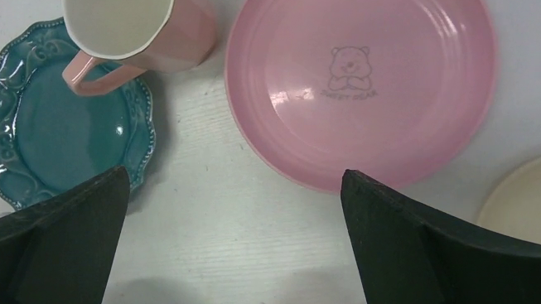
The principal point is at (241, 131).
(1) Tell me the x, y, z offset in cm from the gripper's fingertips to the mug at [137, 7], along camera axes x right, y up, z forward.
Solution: (-7.0, 10.5, 10.4)
